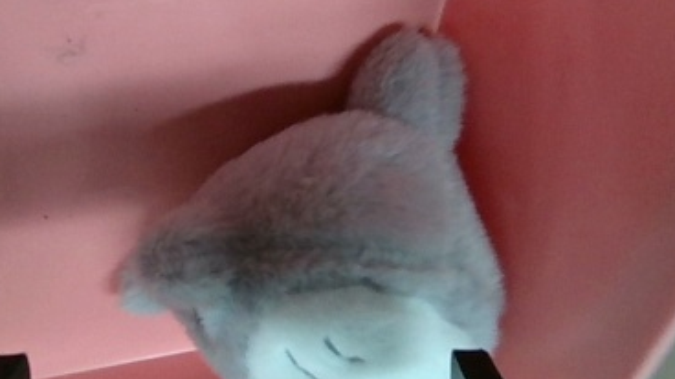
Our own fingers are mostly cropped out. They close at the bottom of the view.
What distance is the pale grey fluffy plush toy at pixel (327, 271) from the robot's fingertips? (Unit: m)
0.031
